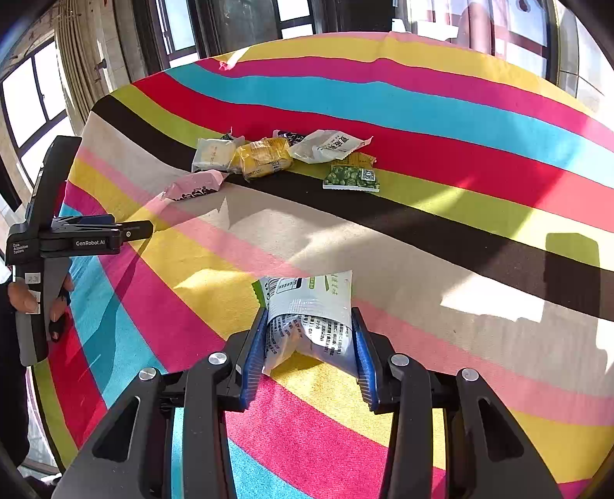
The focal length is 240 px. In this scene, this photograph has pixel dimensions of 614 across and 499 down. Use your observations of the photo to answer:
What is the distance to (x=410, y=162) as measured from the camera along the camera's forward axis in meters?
0.22

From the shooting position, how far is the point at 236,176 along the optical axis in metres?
0.27

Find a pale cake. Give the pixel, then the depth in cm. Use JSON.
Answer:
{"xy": [212, 154], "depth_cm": 27.2}

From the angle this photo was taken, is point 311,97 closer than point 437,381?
No

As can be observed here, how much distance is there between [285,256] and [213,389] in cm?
12.0

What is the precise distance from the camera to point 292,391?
0.355 ft

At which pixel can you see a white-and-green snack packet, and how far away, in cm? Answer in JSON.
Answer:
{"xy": [311, 307], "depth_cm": 9.9}

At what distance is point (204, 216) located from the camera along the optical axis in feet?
0.72

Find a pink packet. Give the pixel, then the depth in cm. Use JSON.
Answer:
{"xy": [194, 185], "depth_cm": 23.9}

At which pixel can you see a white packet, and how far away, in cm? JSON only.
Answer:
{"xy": [326, 146], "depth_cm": 22.9}

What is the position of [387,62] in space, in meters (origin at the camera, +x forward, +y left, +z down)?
(0.232, -0.107, -0.251)

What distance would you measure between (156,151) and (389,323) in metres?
0.43

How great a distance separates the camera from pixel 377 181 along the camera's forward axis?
0.679ft

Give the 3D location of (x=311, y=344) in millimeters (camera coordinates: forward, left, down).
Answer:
(92, -2, 39)

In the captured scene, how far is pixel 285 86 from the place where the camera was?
1.011 feet

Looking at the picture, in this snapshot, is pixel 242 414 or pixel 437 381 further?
pixel 242 414

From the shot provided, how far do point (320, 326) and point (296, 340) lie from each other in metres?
0.01

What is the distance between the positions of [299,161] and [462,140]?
191 mm

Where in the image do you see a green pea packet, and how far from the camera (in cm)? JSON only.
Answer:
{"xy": [352, 177], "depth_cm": 21.1}

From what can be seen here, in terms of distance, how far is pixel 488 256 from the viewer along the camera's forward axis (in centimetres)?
14.4

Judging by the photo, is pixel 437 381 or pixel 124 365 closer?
pixel 437 381

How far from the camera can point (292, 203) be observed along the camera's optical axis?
21.5 centimetres

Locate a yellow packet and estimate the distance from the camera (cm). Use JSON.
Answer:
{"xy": [264, 157], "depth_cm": 23.6}
